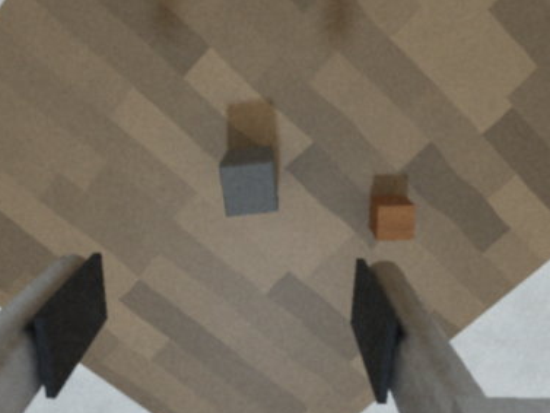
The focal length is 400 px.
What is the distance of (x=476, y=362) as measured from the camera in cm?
29.4

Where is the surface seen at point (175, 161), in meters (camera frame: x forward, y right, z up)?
(0.244, -0.061, 0.028)

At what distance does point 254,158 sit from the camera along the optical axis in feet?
0.688

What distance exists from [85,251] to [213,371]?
0.405 feet

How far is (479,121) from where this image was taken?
0.779 feet

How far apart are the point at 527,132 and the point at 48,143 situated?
28.8 centimetres

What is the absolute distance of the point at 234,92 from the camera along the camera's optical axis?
0.231 m

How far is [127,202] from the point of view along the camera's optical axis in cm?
25.2

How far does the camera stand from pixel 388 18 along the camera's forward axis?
0.218 m

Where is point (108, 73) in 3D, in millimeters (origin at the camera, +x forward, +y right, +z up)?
(227, -96, 77)

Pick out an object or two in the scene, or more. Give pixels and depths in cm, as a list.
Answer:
- block (248,181): 20.4 cm
- cube (391,218): 23.4 cm

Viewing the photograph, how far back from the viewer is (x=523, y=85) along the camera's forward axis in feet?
0.757

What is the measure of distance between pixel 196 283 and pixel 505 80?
22.7 cm

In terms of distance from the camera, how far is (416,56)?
0.225m
